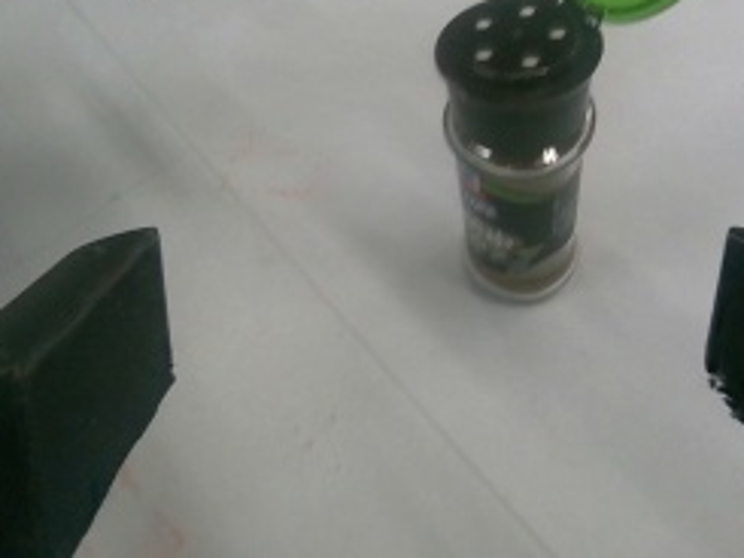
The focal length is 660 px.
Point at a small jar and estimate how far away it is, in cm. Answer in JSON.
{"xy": [520, 47], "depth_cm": 16.2}
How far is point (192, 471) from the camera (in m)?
0.22
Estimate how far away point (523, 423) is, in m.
0.21
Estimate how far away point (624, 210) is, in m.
0.25
